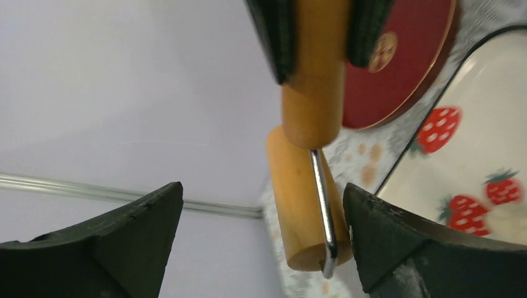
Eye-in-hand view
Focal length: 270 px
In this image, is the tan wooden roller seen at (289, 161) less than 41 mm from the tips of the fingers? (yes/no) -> yes
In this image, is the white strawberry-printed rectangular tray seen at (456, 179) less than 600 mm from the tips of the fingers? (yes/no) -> yes
